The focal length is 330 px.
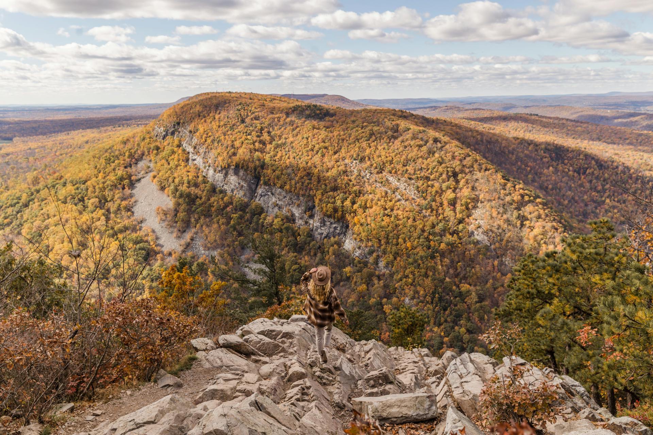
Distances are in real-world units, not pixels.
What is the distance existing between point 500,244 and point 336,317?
7704cm

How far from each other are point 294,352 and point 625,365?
9026 mm

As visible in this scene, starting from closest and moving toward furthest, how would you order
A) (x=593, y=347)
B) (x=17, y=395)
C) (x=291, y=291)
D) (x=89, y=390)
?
(x=17, y=395) < (x=89, y=390) < (x=593, y=347) < (x=291, y=291)

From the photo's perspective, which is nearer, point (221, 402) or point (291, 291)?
point (221, 402)

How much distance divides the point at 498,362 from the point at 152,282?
1972 inches

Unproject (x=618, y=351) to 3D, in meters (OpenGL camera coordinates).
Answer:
(7.66, -3.52, -8.74)

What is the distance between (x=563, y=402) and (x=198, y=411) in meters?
8.06

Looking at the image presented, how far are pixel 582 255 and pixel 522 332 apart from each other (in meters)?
9.48

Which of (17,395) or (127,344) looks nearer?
(17,395)

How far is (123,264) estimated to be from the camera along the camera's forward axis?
7.06 m

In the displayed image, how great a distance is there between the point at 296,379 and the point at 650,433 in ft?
23.9

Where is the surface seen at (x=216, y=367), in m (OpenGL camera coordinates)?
(-3.00, -4.09, -9.05)

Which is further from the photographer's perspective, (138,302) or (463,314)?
(463,314)

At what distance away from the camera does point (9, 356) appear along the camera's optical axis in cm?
598

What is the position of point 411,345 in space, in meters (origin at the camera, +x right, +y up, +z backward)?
(6.00, -9.05, -23.53)

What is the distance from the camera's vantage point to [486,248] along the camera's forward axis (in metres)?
76.2

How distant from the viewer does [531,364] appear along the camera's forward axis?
806 centimetres

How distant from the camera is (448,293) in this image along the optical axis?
7169 cm

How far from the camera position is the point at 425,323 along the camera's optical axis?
2680 cm

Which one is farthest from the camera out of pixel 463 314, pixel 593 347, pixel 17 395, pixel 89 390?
pixel 463 314

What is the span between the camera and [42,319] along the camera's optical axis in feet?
24.8

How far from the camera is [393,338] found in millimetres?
26484

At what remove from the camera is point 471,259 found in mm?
77562
